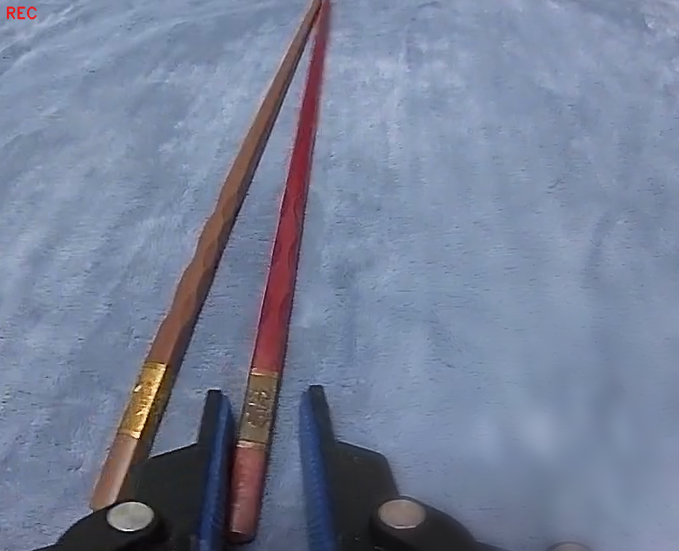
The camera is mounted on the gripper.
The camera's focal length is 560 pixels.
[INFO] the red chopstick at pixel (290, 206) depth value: 16.5 centimeters
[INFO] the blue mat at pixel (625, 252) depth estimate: 15.2 centimeters
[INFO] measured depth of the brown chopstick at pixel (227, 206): 16.7 centimeters
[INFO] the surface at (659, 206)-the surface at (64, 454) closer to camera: The surface at (64, 454)
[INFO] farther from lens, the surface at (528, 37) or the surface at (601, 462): The surface at (528, 37)
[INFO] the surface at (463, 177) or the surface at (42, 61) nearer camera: The surface at (463, 177)
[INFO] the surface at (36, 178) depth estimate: 18.4 centimeters
